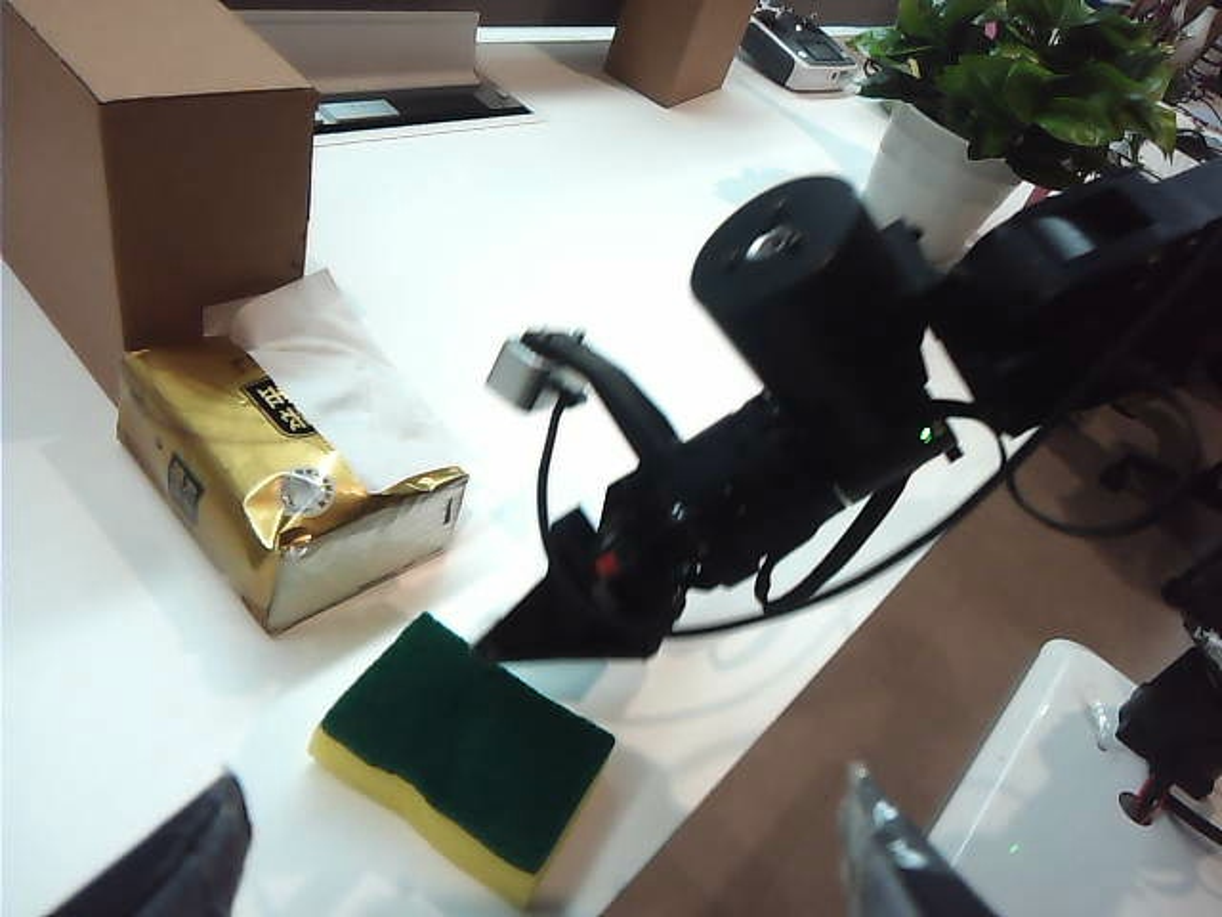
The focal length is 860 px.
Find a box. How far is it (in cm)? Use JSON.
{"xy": [673, 48], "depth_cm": 98.1}
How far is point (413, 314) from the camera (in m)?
0.578
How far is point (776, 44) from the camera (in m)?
1.205
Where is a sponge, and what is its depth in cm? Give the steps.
Location: (434, 734)
Edges: (356, 683), (568, 822)
Apparent size = √((568 − 356)² + (822 − 683)²) = 254 px
Actual size ≈ 10.0 cm
Depth = focal length × actual size ÷ apparent size = 860 × 10.0 ÷ 254 = 33.9 cm
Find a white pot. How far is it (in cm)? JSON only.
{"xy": [927, 186], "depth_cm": 86.9}
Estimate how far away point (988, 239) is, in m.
0.284
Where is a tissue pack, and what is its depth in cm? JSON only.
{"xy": [273, 505], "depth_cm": 36.2}
